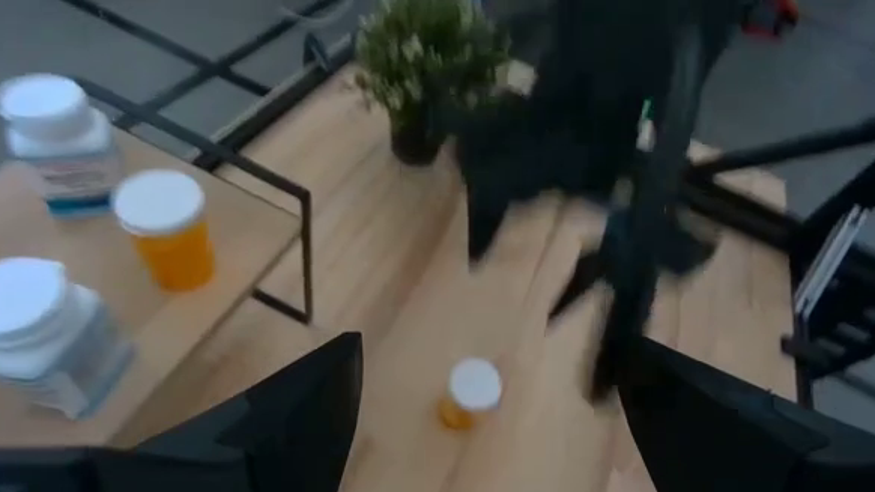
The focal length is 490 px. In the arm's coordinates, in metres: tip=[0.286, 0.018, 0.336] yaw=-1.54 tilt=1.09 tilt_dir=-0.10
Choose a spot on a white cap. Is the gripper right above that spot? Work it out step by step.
White cap: pixel (157, 197)
Going straight down, the gripper lands: below the picture
Gap right in the picture ≈ -0.150 m
Gap up in the picture ≈ 0.151 m
Picture right, in the arm's axes = (cos(yaw), sin(yaw)) = (cos(-1.54), sin(-1.54)) = (0.031, -1.000)
Picture up, in the arm's axes = (-sin(yaw), cos(yaw)) = (1.000, 0.031)
Move = gap right × picture right + gap up × picture up = -0.150 × (0.031, -1.000) + 0.151 × (1.000, 0.031) = (0.146, 0.155) m
Goal = tip + move = (0.286, 0.018) + (0.146, 0.155) = (0.432, 0.173) m
Length of the move = √(0.146² + 0.155²) = 0.213 m
Lined up (within 0.02 m)? 0.213 ≥ 0.02, so no
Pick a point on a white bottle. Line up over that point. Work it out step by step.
White bottle: pixel (50, 346)
Going straight down, the gripper lands: below the picture
Gap right in the picture ≈ -0.162 m
Gap up in the picture ≈ 0.058 m
Picture right, in the arm's axes = (cos(yaw), sin(yaw)) = (cos(-1.54), sin(-1.54)) = (0.031, -1.000)
Picture up, in the arm's axes = (-sin(yaw), cos(yaw)) = (1.000, 0.031)
Move = gap right × picture right + gap up × picture up = -0.162 × (0.031, -1.000) + 0.058 × (1.000, 0.031) = (0.053, 0.164) m
Goal = tip + move = (0.286, 0.018) + (0.053, 0.164) = (0.339, 0.182) m
Length of the move = √(0.053² + 0.164²) = 0.172 m
Already lined up (within 0.02 m)? 0.172 ≥ 0.02, so no
